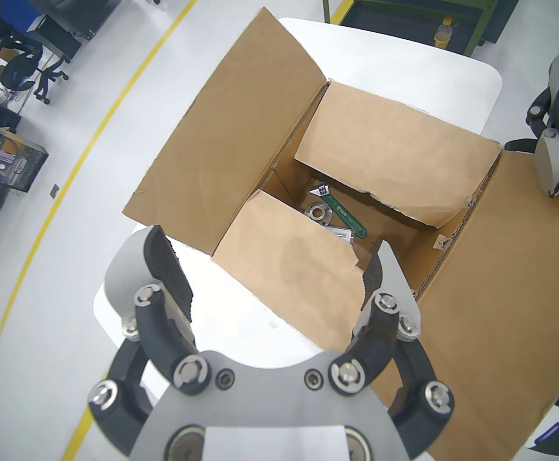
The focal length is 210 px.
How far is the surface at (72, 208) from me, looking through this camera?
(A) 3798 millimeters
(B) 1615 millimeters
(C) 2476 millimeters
(B)
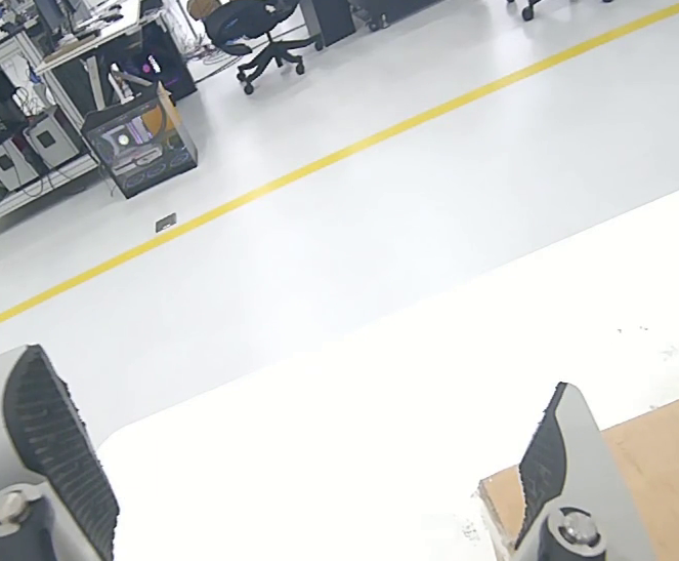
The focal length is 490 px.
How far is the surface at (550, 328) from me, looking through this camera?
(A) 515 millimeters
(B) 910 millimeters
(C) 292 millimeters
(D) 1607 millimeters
(A)
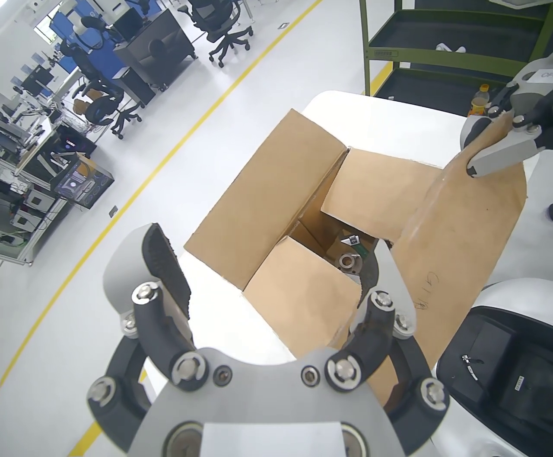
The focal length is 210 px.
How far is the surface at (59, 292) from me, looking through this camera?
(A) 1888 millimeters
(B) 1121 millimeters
(A)
